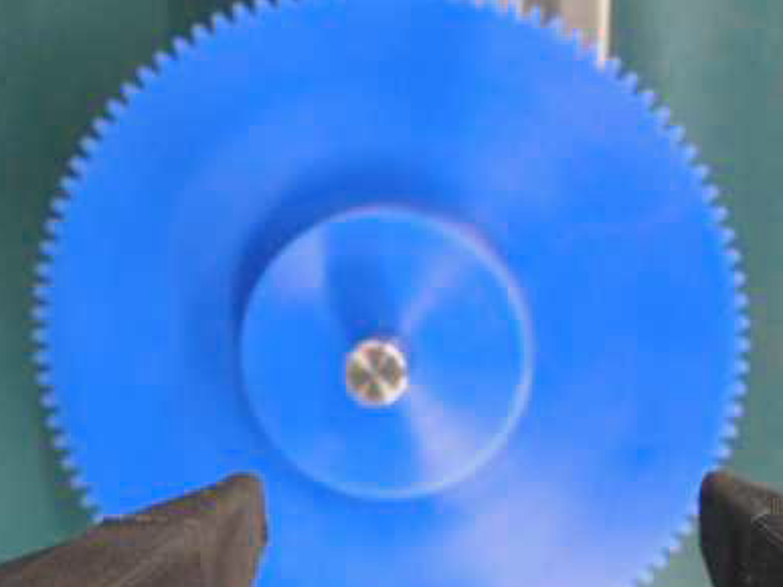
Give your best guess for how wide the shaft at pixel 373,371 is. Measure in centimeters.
about 1.2 centimeters

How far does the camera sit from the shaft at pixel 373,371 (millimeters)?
about 256 millimeters

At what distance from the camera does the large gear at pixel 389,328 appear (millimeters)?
about 270 millimeters

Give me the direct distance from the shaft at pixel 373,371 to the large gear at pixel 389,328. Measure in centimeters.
about 1.7 centimeters

